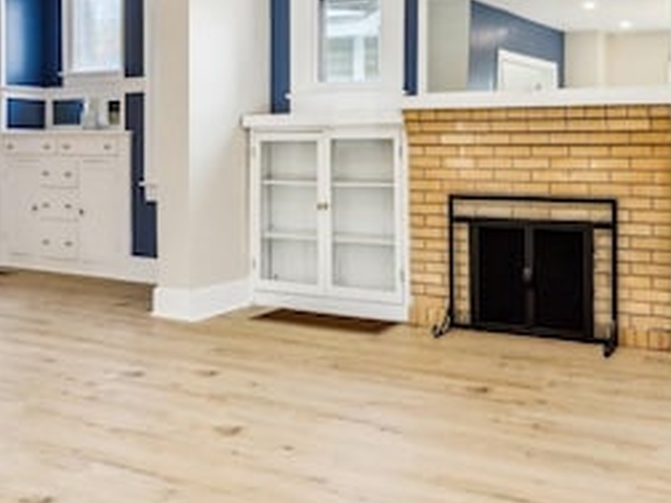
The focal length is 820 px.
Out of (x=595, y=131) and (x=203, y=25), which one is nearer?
(x=595, y=131)

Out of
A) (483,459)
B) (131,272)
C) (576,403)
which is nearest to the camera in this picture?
(483,459)

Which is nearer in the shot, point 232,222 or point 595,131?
point 595,131

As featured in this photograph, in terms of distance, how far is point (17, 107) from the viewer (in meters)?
7.87

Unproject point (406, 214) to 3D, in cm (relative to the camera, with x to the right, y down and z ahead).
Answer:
(46, -25, 520)

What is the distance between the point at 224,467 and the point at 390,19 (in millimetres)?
3233

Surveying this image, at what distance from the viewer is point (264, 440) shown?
10.9ft

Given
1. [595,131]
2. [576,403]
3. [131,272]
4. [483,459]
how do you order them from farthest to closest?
[131,272]
[595,131]
[576,403]
[483,459]

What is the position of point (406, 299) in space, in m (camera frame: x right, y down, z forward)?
(0.47, 0.29, 5.29)

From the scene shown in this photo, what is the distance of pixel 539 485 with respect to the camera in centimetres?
280

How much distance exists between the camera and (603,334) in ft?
14.8

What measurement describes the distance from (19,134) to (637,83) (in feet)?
18.1

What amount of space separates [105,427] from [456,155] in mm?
2500

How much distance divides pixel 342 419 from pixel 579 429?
0.97m

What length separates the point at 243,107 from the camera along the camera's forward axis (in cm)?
570

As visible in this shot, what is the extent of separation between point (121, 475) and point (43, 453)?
1.33 feet

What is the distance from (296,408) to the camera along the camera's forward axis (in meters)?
3.70

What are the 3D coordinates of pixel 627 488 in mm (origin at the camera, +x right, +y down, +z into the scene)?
(976, 776, 2746)

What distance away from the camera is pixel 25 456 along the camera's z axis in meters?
3.26

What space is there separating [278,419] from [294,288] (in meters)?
2.22

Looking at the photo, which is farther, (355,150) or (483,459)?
(355,150)

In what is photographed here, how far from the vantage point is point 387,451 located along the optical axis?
317 centimetres

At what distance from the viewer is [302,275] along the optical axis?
5.77 meters
